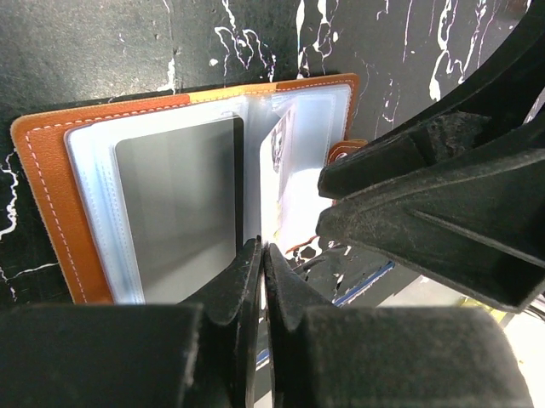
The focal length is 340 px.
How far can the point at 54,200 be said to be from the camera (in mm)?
109

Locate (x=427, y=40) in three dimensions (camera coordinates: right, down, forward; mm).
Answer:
(108, -112, 221)

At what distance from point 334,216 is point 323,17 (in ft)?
0.319

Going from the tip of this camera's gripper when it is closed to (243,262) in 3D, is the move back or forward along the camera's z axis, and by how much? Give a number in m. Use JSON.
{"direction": "back", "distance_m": 0.035}

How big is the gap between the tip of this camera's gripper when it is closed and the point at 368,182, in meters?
0.059

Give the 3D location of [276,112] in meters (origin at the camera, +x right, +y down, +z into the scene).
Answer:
(0.004, -0.043, 0.151)

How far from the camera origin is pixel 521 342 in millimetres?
640

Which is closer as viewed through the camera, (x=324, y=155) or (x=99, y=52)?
(x=99, y=52)

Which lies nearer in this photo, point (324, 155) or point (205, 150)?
point (205, 150)

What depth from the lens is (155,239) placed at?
14.1 centimetres

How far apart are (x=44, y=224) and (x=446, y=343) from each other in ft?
0.402

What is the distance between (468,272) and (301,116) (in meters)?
0.101

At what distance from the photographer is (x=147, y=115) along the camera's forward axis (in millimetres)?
117

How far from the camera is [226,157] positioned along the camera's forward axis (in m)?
0.149

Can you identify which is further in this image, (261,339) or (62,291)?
(261,339)

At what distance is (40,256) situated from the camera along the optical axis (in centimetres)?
12.0

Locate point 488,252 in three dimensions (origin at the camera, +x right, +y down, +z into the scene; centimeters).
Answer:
(8.5, 1.8, 12.7)

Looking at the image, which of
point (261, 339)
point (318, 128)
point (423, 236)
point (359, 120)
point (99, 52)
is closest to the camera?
point (99, 52)

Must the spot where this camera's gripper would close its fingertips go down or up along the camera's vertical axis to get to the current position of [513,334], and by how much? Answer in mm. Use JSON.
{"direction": "down", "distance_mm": 235}

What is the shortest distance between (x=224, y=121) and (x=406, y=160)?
8.2 centimetres

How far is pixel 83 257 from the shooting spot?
12.5 centimetres

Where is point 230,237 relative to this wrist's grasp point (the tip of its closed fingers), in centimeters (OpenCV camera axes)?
(-1.7, -0.3, 2.5)

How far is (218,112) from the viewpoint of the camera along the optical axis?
13.6cm

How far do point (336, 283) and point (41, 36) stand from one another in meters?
0.258

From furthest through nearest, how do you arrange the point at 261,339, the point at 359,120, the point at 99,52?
the point at 261,339
the point at 359,120
the point at 99,52

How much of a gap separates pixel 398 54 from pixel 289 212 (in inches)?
4.78

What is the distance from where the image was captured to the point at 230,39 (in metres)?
0.132
